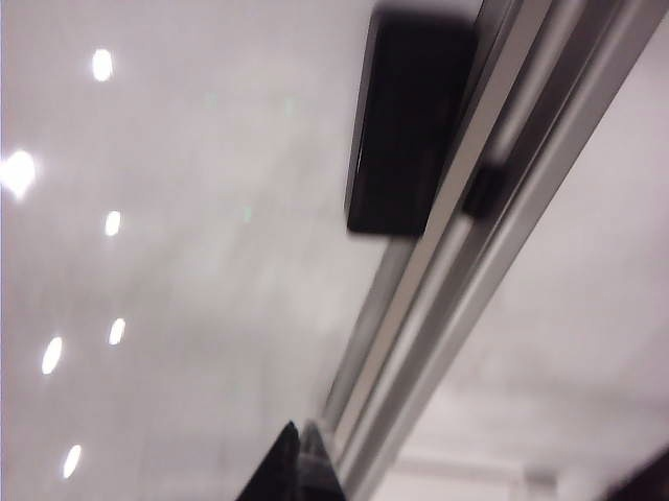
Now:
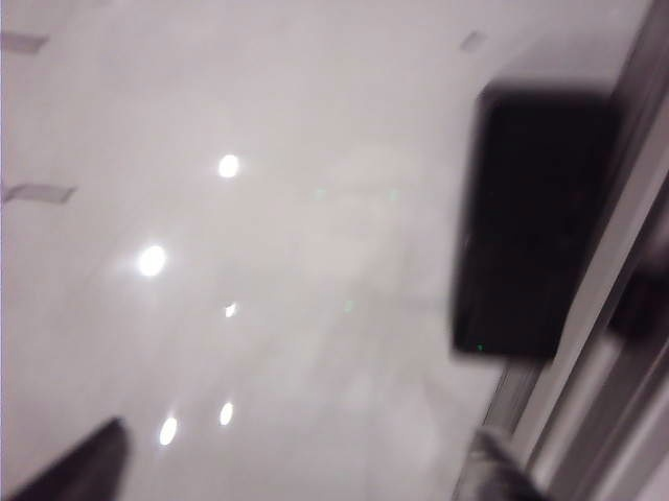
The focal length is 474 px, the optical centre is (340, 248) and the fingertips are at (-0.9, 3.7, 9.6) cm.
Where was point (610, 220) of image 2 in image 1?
[468, 129]
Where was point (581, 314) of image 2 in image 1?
[444, 203]
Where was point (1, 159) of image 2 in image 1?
out of view
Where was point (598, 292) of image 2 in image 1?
[456, 186]
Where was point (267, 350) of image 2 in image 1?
[169, 254]
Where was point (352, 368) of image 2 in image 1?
[256, 267]
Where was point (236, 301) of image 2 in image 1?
[129, 209]
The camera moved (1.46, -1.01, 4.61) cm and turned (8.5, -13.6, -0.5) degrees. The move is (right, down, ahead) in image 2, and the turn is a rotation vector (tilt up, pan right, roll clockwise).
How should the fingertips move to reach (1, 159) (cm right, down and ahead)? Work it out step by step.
Match in image 1: out of view, so can't triangulate
Depth ≈ 25.2 cm
Right of the camera = (x - centre x) * depth / focal length = (1 - 340) * 25.2 / 474 = -18.0 cm
Down from the camera = (y - centre y) * depth / focal length = (159 - 248) * 25.2 / 474 = -4.7 cm
From the fingertips = (right, down, depth) - fingertips = (-18.0, -4.7, 25.2) - (-0.9, 3.7, 9.6) = (-17.1, -8.4, 15.6) cm
Between the fingers? no
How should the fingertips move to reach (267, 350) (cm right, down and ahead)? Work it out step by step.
Match in image 1: (169, 254)
Lens distortion: small
Without the rotation = (169, 254) rotated by (-8.5, 13.6, 0.5) degrees = (287, 322)
Parallax in y = 322 - 350 = -28 px
Pixels from centre = 322 - 248 = 74 px
Depth = (focal length * move down - pixels from centre * move ahead) / parallax = (474 * (-1.01) - 74 * 4.61) / (-28) = (-478.74 - 341.14) / (-28) = -819.88 / (-28) = 29.3 cm
Right of the camera = (x - centre x) * depth / focal length = (267 - 340) * 29.3 / 474 = -4.5 cm
Down from the camera = (y - centre y) * depth / focal length = (350 - 248) * 29.3 / 474 = 6.3 cm
From the fingertips = (right, down, depth) - fingertips = (-4.5, 6.3, 29.3) - (-0.9, 3.7, 9.6) = (-3.6, 2.6, 19.7) cm
Between the fingers? no
